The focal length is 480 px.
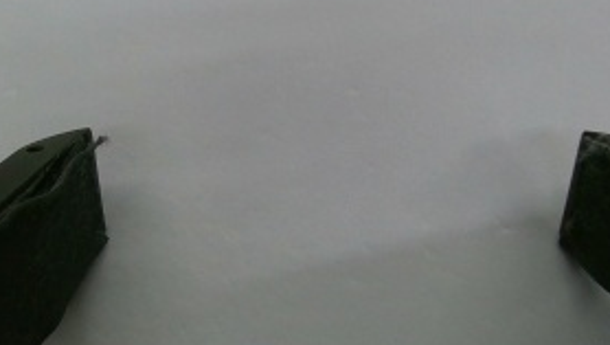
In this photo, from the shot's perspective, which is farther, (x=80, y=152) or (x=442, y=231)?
(x=442, y=231)

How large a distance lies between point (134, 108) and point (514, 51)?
0.113 m

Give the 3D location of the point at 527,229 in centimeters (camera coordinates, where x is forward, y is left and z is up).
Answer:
(12.8, -5.8, -1.5)

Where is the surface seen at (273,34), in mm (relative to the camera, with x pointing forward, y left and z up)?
(142, 10, 42)

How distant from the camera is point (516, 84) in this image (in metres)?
0.140

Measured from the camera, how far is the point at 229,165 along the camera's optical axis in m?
0.130

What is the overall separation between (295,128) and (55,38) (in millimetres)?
78

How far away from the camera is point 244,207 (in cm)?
12.7

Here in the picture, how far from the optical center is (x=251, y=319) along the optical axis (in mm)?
119

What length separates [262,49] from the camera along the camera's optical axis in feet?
0.459

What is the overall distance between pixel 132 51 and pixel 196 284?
7.1 centimetres

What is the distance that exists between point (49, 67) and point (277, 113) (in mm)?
69

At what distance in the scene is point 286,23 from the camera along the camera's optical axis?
143mm

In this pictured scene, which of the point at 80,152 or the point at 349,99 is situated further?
the point at 349,99

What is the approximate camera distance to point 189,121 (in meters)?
0.133

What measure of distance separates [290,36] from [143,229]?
70mm

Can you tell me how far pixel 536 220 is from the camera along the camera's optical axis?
0.129 metres

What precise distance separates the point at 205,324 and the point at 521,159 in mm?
95

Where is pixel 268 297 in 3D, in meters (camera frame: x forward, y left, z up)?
(0.121, 0.009, -0.031)

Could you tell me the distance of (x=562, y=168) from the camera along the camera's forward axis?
13.3 centimetres
